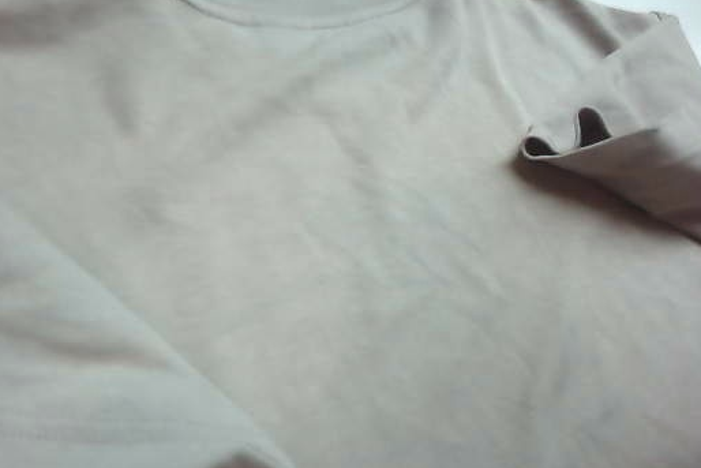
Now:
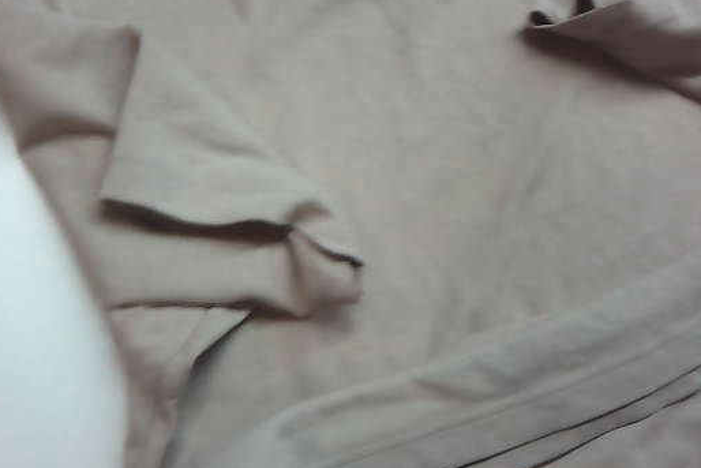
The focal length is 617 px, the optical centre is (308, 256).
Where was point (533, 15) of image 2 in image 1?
[528, 143]
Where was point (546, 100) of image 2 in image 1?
[554, 254]
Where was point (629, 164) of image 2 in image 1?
[665, 340]
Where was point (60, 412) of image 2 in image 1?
out of view
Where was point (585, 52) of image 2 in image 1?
[589, 190]
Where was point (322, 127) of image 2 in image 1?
[252, 302]
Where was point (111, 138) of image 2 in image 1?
out of view
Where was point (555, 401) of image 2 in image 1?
out of view
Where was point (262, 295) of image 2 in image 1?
out of view
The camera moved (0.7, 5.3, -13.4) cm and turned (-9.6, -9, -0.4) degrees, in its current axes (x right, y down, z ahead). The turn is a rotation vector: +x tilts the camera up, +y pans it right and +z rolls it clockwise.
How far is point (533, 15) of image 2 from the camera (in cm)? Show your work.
Same point in image 1: (528, 143)
Lens distortion: small
Without the rotation = (528, 143) rotated by (9.6, 9, 0.4) degrees = (661, 20)
Disparity in x = 661 - 533 = 128 px
Pixels from centre = 661 - 308 = 353 px
Depth = (focal length * move right - pixels from centre * move ahead) / disparity = (617 * 0.7 - 353 * (-13.4)) / 128 = (431.9 - (-4730.2)) / 128 = 5162.1 / 128 = 40.3 cm
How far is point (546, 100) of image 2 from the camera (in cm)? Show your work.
Same point in image 1: (554, 254)
Lens distortion: small
Without the rotation = (554, 254) rotated by (9.6, 9, 0.4) degrees = (680, 147)
Disparity in x = 680 - 546 = 134 px
Pixels from centre = 680 - 308 = 372 px
Depth = (focal length * move right - pixels from centre * move ahead) / disparity = (617 * 0.7 - 372 * (-13.4)) / 134 = (431.9 - (-4984.8)) / 134 = 5416.7 / 134 = 40.4 cm
